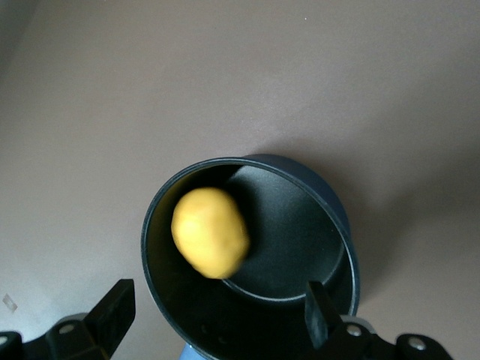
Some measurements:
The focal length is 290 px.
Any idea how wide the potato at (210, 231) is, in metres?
0.062 metres.
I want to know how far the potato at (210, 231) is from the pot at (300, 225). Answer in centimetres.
8.4 centimetres.
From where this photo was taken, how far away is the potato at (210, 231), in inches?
9.4 inches.
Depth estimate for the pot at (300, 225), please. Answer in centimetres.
26.7 centimetres.
